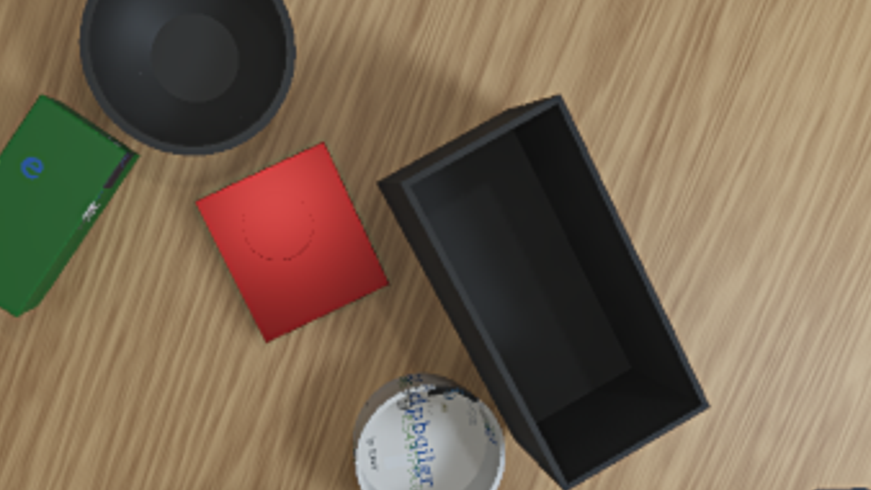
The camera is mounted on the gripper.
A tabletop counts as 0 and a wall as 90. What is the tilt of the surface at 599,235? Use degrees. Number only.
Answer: 90
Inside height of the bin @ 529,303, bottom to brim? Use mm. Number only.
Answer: 65
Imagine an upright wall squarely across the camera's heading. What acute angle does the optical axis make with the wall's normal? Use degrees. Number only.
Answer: 77
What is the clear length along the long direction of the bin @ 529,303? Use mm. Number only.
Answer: 133
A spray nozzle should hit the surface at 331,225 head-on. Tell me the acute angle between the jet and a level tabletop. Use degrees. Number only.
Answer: 90
